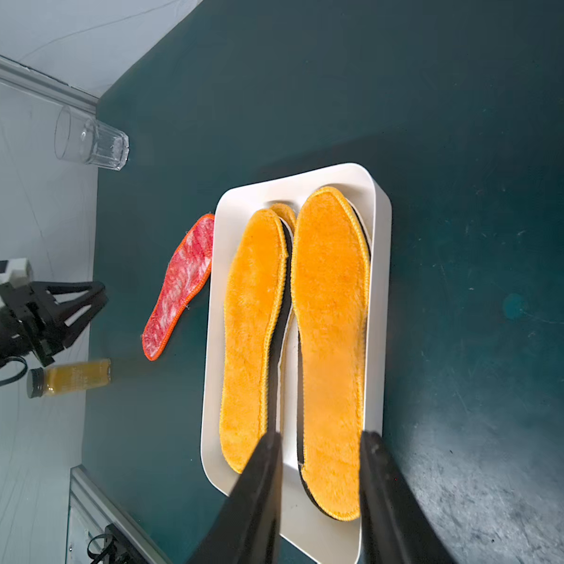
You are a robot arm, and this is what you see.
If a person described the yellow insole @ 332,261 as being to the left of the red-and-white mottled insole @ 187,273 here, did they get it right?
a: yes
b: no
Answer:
b
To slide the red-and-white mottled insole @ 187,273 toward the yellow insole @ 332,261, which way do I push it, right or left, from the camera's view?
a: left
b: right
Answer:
b
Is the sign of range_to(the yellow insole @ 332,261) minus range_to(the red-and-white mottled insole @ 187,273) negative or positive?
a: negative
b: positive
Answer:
a
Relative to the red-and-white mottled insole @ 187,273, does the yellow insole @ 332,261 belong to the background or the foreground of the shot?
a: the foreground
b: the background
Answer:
a
